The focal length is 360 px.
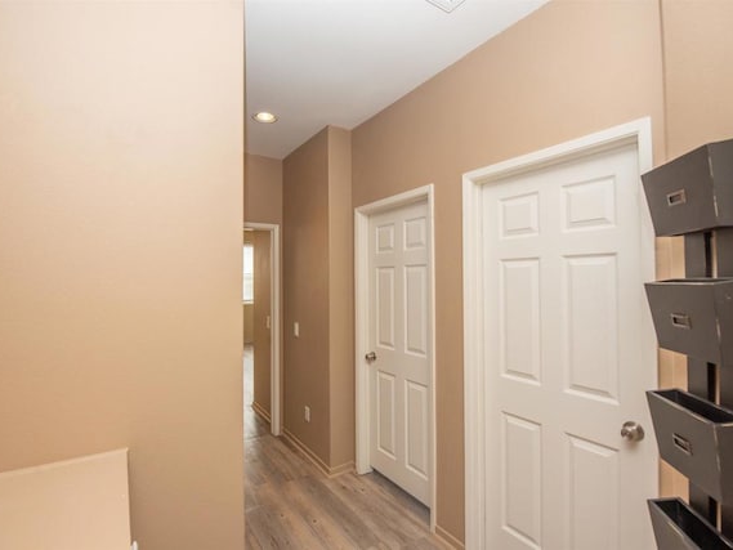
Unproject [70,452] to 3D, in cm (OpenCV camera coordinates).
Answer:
(-86, 52, 102)

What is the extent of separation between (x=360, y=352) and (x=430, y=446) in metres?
0.88

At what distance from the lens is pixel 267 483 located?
8.97 ft

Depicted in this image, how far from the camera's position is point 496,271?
193 centimetres

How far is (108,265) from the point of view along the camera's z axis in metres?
1.09

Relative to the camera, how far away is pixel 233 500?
1238 millimetres

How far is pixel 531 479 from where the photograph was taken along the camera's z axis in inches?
70.4

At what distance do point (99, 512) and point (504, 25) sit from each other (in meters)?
2.36

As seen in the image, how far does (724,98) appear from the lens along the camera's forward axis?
3.36ft

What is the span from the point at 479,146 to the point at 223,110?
128 centimetres

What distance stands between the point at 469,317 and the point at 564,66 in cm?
121

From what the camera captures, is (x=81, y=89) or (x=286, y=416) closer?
(x=81, y=89)

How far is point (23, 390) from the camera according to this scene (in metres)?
0.99

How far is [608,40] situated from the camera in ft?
4.71

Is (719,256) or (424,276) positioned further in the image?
(424,276)

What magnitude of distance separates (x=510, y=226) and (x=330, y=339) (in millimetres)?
1595

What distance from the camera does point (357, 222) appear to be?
2866 millimetres

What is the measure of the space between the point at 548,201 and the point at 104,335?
1832 millimetres

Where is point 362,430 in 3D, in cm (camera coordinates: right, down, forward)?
(-3, 122, 286)

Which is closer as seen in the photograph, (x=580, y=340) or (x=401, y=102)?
(x=580, y=340)

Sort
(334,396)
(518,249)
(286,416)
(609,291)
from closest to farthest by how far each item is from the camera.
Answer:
(609,291) → (518,249) → (334,396) → (286,416)

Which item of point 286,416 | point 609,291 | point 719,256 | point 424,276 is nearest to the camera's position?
point 719,256

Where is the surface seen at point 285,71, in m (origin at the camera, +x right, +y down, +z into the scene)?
(-0.48, -1.20, 2.13)
